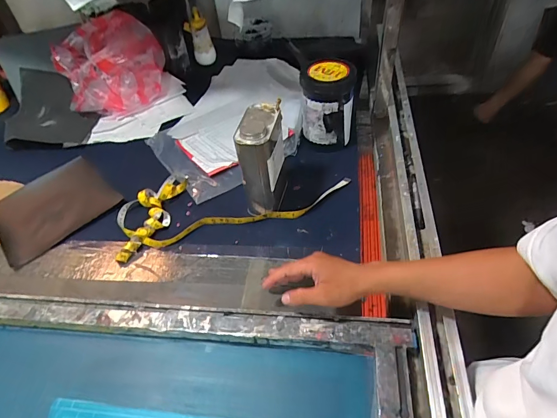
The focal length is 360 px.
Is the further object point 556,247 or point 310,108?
point 310,108

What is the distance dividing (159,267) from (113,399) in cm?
20.9

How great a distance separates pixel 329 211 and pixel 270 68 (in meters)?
0.514

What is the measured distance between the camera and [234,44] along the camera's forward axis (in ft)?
3.522

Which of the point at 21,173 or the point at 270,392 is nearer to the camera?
the point at 270,392

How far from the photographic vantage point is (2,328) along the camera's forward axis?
57.1cm

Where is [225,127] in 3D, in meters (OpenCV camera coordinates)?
(-0.126, -0.195, 0.882)

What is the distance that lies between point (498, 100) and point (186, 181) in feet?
6.351

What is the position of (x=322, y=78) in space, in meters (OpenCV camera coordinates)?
(0.084, -0.250, 0.702)

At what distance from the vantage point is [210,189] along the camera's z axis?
73.2 centimetres

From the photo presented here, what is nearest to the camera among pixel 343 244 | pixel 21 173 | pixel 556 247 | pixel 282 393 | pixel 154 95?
pixel 556 247

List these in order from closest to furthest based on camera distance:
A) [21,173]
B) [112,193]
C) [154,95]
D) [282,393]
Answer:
1. [282,393]
2. [112,193]
3. [21,173]
4. [154,95]

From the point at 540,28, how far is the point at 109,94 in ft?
7.447

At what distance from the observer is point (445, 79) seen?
7.615 ft

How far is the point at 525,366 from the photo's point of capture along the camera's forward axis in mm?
346

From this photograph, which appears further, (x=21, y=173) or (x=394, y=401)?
(x=21, y=173)

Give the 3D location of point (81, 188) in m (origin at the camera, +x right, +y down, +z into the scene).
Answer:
(-0.392, -0.040, 0.729)

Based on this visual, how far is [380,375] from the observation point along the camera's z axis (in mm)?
453

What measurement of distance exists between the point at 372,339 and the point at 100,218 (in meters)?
0.552

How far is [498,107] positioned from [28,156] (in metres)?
2.173

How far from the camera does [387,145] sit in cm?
77.6

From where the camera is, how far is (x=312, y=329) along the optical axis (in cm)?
50.3

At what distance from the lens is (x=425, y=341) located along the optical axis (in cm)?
49.0
